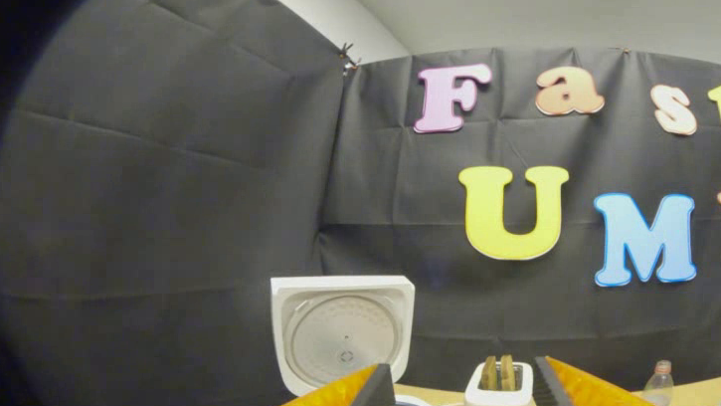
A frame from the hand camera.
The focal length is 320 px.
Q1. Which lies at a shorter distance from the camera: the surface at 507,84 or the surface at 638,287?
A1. the surface at 638,287

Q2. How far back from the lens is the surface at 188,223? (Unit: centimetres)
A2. 82.5 centimeters

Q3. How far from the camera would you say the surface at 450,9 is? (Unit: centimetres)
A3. 229.1 centimeters

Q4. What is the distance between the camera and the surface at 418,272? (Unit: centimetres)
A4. 104.9 centimeters

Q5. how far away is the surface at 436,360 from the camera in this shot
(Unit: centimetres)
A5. 92.9 centimeters

